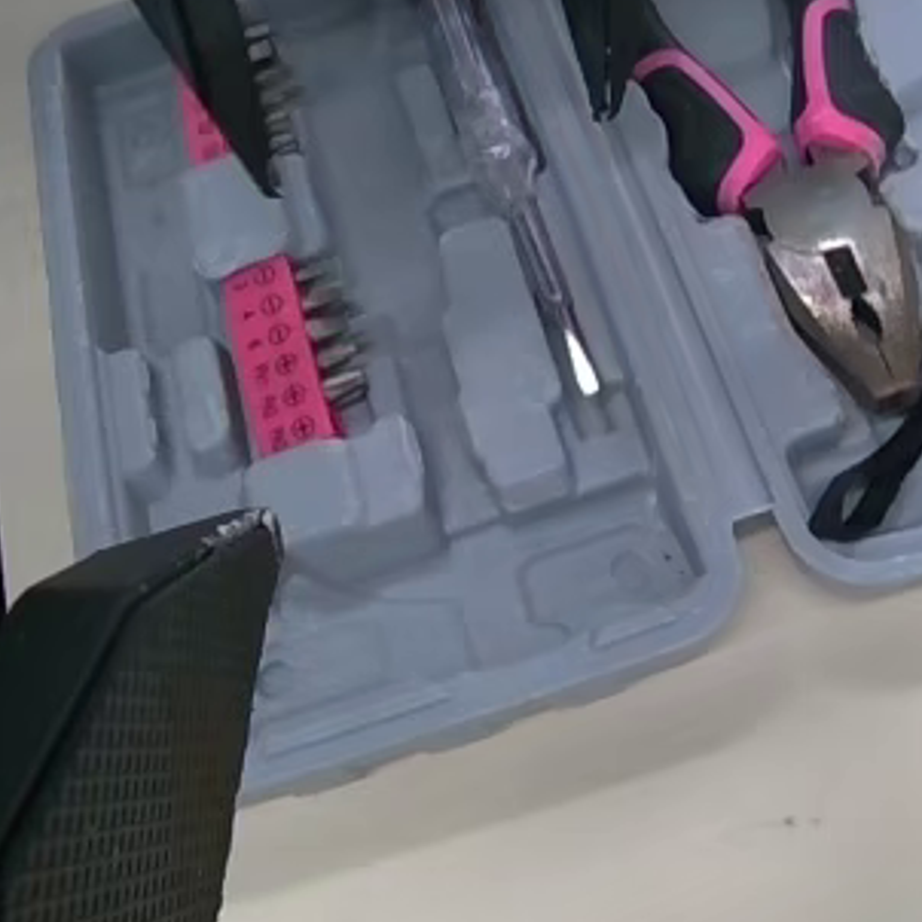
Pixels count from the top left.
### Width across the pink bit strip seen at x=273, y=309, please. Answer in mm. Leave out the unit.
17

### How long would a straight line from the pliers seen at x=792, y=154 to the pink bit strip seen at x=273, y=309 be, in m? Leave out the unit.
0.115

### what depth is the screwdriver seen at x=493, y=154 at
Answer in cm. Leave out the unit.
26.1

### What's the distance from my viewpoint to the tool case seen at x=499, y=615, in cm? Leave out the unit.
22.5

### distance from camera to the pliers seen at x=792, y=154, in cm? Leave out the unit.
25.6

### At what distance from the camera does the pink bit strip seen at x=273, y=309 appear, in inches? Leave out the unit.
9.8

